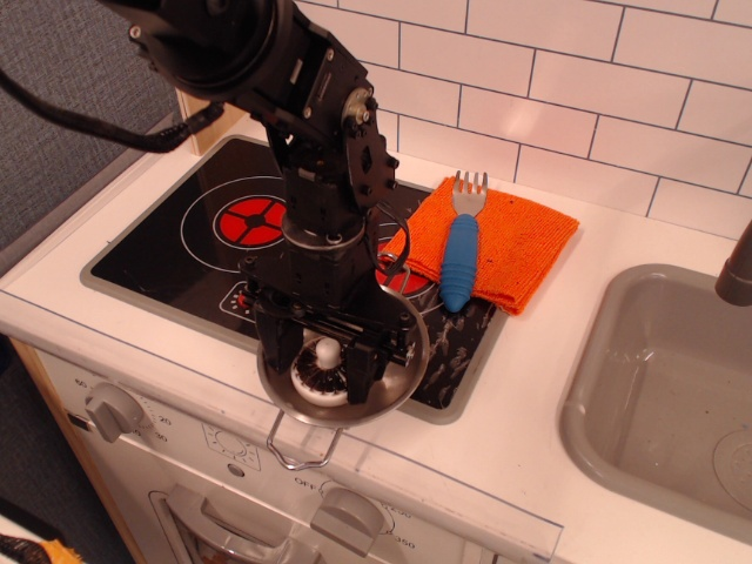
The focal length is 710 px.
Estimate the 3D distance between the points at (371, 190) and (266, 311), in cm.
9.8
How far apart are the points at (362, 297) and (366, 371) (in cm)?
3.9
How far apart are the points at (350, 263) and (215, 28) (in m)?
0.169
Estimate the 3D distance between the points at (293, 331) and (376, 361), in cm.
6.4
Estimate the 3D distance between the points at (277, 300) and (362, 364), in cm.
6.0
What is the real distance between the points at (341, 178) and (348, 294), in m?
0.075
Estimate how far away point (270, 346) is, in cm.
39.7
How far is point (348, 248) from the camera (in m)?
0.333
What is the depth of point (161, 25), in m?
0.195
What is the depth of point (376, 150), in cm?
31.4
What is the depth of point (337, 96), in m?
0.270
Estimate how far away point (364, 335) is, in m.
0.367
